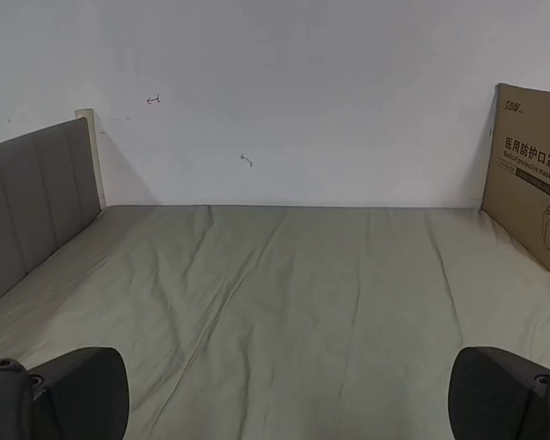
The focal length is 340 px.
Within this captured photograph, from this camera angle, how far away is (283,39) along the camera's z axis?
100.0 centimetres

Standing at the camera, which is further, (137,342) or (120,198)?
(120,198)

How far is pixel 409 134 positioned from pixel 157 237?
90.8 cm

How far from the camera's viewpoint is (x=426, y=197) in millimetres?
1197

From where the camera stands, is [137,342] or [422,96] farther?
[422,96]

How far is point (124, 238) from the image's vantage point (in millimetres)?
981

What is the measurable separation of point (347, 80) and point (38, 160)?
998 millimetres

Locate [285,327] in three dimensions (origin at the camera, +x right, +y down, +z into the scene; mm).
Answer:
(19, 208, 634)

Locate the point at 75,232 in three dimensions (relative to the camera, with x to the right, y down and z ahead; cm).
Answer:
(-66.7, 4.8, 101.3)

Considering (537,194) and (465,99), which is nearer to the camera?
(537,194)

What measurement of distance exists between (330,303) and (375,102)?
71.7 centimetres

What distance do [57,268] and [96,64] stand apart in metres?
0.740

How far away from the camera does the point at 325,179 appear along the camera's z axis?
46.81 inches

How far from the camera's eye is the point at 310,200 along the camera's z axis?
122.2 cm

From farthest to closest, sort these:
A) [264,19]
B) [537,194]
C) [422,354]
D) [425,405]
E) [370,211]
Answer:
[370,211] → [264,19] → [537,194] → [422,354] → [425,405]

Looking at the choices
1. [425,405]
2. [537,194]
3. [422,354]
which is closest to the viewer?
[425,405]

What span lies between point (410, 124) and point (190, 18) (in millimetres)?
840

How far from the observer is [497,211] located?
1073 millimetres

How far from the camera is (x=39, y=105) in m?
1.108

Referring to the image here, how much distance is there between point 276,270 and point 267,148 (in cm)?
49.8

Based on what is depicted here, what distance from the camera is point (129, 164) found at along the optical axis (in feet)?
3.927

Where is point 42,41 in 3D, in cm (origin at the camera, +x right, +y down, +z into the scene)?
(-92.0, -67.9, 100.3)

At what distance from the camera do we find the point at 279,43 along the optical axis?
1.007 metres
